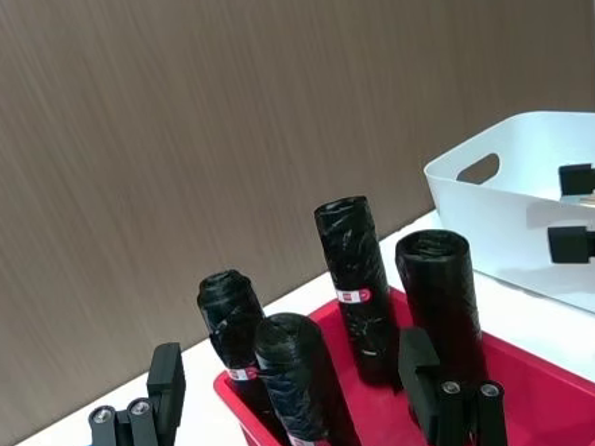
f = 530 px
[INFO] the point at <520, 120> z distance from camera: 64.2cm
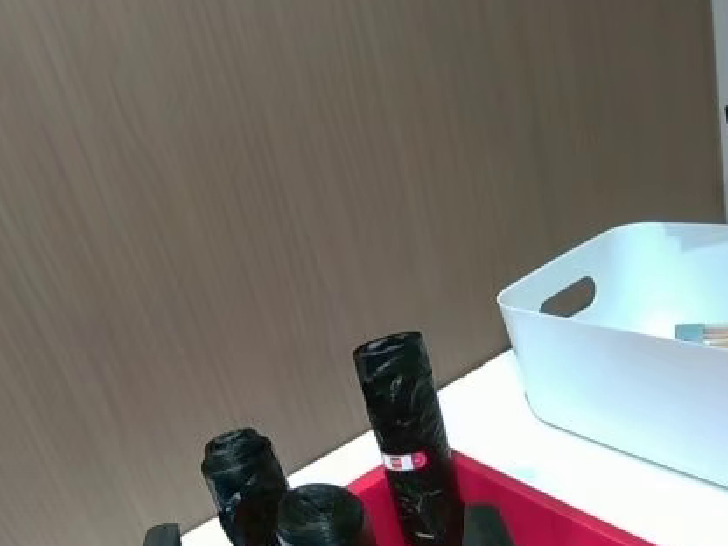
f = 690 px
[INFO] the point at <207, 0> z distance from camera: 52.9cm
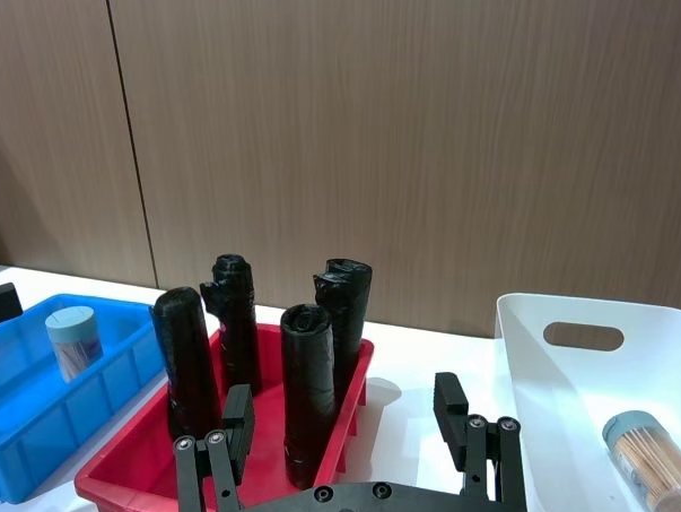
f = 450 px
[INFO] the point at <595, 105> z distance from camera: 46.6cm
